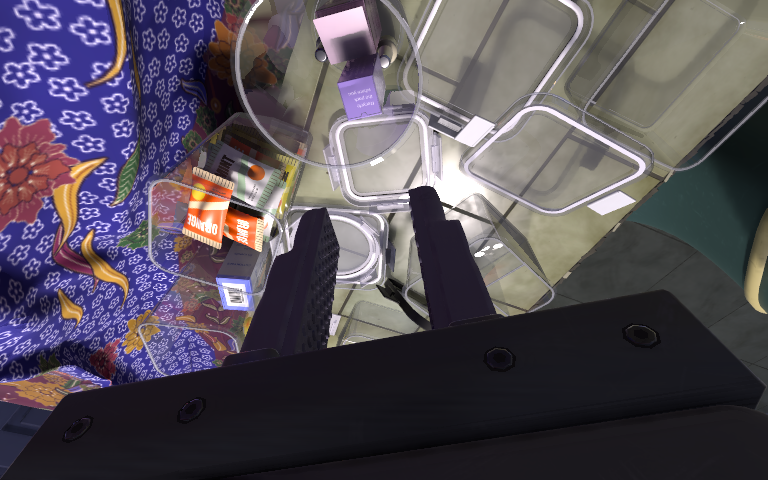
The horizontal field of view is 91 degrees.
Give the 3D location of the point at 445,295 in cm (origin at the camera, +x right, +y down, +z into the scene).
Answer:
(1.5, 1.3, 9.0)

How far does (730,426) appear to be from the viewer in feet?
0.142

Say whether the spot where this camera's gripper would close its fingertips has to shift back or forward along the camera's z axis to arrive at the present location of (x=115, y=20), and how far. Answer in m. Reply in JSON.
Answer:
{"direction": "forward", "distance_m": 0.071}

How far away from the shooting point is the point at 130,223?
382mm

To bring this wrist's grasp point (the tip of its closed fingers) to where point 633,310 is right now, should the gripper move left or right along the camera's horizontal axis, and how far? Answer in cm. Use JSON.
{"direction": "right", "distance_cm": 4.4}

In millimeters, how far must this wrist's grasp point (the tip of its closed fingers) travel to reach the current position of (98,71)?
217

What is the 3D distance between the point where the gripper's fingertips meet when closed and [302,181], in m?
0.330

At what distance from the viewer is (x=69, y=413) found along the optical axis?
68 mm

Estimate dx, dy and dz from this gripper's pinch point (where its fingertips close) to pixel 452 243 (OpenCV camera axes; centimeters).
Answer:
(2.4, 0.9, -4.4)

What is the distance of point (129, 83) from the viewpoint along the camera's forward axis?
0.257 m

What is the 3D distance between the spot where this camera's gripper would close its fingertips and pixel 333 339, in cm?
54.3

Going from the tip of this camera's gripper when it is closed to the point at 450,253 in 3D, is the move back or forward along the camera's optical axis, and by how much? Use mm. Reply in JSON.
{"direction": "back", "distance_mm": 48}

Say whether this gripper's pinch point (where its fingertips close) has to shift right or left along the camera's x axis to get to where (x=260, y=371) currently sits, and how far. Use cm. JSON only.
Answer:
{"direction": "left", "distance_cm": 1.7}

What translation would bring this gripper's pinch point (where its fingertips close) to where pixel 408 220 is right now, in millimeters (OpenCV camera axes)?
(36, -17, 339)

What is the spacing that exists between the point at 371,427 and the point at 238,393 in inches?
0.97

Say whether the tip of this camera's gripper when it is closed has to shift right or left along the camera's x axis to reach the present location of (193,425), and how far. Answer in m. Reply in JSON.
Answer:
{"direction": "left", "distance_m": 0.025}

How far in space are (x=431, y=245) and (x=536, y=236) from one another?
1.414ft

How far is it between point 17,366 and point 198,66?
311 millimetres

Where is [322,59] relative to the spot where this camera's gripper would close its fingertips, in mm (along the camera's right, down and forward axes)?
(-46, -142, 164)

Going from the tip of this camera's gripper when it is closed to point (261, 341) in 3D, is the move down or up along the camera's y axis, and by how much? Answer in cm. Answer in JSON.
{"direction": "down", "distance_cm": 3.3}
